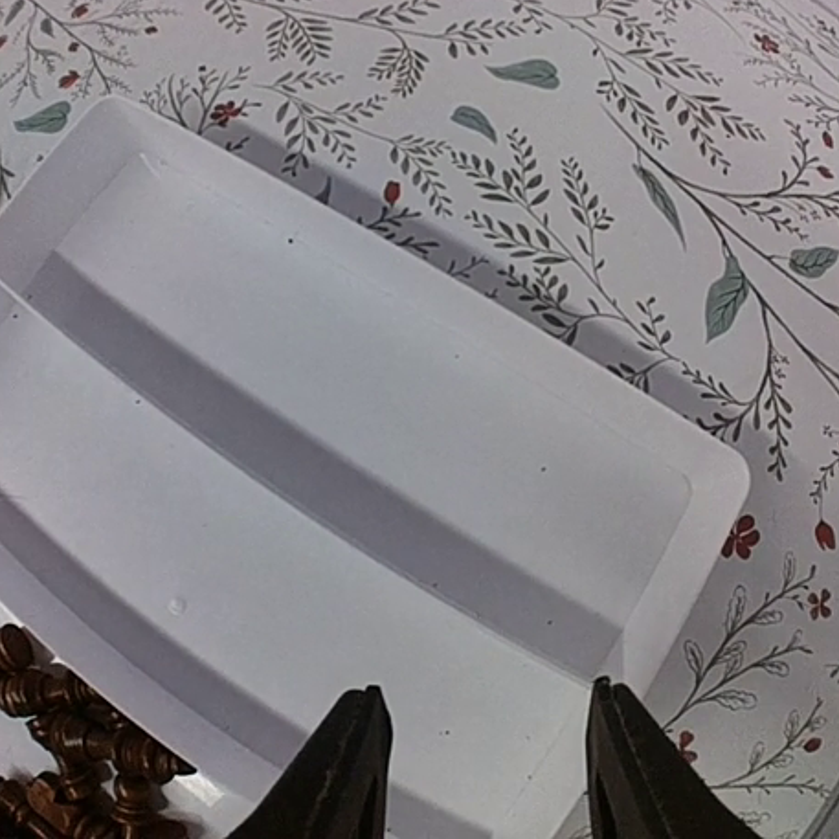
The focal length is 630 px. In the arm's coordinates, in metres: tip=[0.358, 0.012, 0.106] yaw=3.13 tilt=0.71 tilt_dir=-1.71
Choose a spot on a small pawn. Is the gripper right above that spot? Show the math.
Small pawn: pixel (2, 654)
Going straight down, the gripper lands at: (451, 639)
Offset right in the picture: about -0.153 m
Offset up in the picture: about -0.015 m
Picture right, in the arm's axes = (cos(yaw), sin(yaw)) = (cos(3.13), sin(3.13)) = (-1.000, 0.012)
Picture up, in the arm's axes = (-sin(yaw), cos(yaw)) = (-0.012, -1.000)
Move = offset right * picture right + offset up * picture up = -0.153 * (-1.000, 0.012) + (-0.015) * (-0.012, -1.000) = (0.153, 0.013) m
New position = tip + move = (0.358, 0.012) + (0.153, 0.013) = (0.511, 0.025) m
Length of the move = sqrt(0.153^2 + 0.013^2) = 0.154 m
Lined up (within 0.02 m)? 0.154 >= 0.02, so no
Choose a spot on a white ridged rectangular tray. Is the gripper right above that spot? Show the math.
White ridged rectangular tray: pixel (206, 436)
Going straight down, the gripper lands at: (451, 639)
Offset right in the picture: about -0.082 m
Offset up in the picture: about 0.065 m
Picture right, in the arm's axes = (cos(yaw), sin(yaw)) = (cos(3.13), sin(3.13)) = (-1.000, 0.012)
Picture up, in the arm's axes = (-sin(yaw), cos(yaw)) = (-0.012, -1.000)
Move = offset right * picture right + offset up * picture up = -0.082 * (-1.000, 0.012) + 0.065 * (-0.012, -1.000) = (0.081, -0.066) m
New position = tip + move = (0.358, 0.012) + (0.081, -0.066) = (0.439, -0.054) m
Length of the move = sqrt(0.081^2 + (-0.066)^2) = 0.104 m
Lined up (within 0.02 m)? 0.104 >= 0.02, so no
